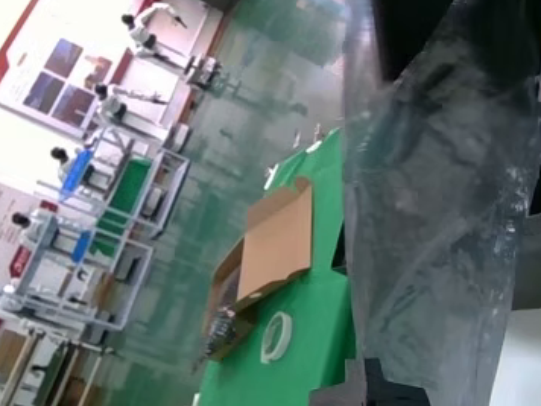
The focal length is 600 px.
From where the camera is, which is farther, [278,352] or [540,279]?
[278,352]

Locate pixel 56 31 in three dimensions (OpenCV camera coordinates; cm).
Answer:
(-272.2, -221.3, 785.4)

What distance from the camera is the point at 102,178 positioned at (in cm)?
687.0

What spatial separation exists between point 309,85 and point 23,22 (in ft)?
16.714

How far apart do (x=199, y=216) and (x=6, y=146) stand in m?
3.277

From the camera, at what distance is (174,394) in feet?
14.068

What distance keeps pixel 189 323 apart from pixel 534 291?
427.6 cm

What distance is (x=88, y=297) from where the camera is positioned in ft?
22.250

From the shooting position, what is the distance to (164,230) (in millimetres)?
6850

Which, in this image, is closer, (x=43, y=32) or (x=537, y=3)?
(x=537, y=3)

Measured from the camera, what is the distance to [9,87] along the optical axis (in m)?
7.644

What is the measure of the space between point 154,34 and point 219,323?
7.324 metres

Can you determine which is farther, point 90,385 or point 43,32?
point 43,32

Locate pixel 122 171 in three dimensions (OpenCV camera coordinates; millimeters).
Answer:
(-1583, -355, 6678)

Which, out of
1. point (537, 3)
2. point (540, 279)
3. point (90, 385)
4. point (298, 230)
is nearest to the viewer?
point (540, 279)

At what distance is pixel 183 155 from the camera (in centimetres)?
755.6

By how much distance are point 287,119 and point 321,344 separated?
351.3cm

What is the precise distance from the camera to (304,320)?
3.471ft

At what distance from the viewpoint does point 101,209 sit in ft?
21.601

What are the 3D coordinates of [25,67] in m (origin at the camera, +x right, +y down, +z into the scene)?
(-3.044, -1.700, 7.717)

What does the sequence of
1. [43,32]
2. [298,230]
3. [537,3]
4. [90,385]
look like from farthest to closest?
1. [43,32]
2. [90,385]
3. [298,230]
4. [537,3]

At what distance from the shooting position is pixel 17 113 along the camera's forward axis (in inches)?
300.47

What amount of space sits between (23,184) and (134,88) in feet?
5.918
